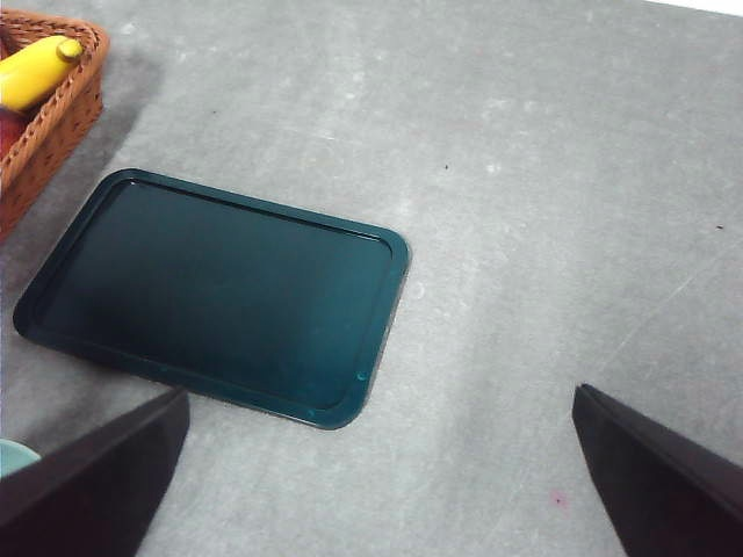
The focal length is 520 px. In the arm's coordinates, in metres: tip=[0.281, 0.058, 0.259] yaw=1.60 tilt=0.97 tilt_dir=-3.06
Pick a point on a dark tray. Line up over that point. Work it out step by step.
Dark tray: pixel (222, 291)
Going straight down, the gripper lands at: (404, 543)
Gap right in the picture ≈ -0.135 m
Gap up in the picture ≈ 0.170 m
Picture right, in the arm's axes = (cos(yaw), sin(yaw)) = (cos(1.60), sin(1.60)) = (-0.029, 1.000)
Picture up, in the arm's axes = (-sin(yaw), cos(yaw)) = (-1.000, -0.029)
Move = gap right × picture right + gap up × picture up = -0.135 × (-0.029, 1.000) + 0.170 × (-1.000, -0.029) = (-0.166, -0.140) m
Target = tip + move = (0.281, 0.058) + (-0.166, -0.140) = (0.115, -0.082) m
Length of the move = √((-0.166)² + (-0.140)²) = 0.217 m
Already lined up (within 0.02 m)? 0.217 ≥ 0.02, so no
